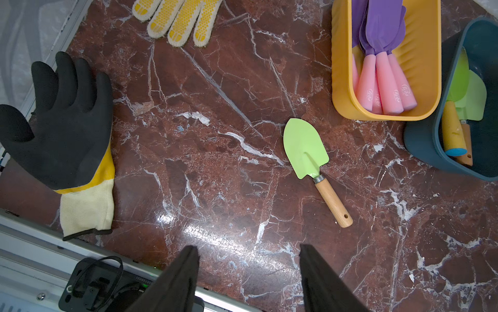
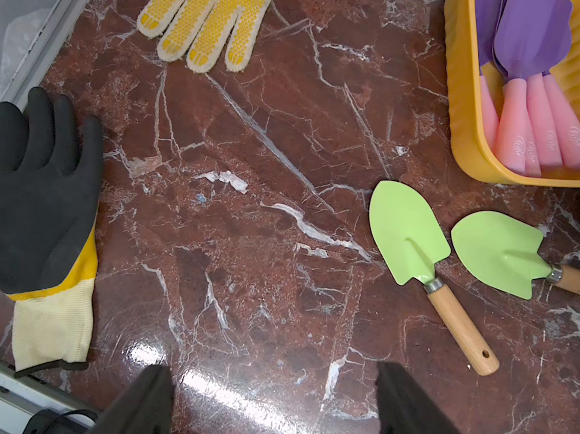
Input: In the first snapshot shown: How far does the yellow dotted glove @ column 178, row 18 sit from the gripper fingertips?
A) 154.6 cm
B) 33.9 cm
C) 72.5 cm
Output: B) 33.9 cm
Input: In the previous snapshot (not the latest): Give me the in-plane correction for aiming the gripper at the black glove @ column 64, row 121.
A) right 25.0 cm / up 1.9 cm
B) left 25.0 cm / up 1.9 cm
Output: B) left 25.0 cm / up 1.9 cm
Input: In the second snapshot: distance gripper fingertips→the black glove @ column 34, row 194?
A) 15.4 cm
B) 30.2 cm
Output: B) 30.2 cm
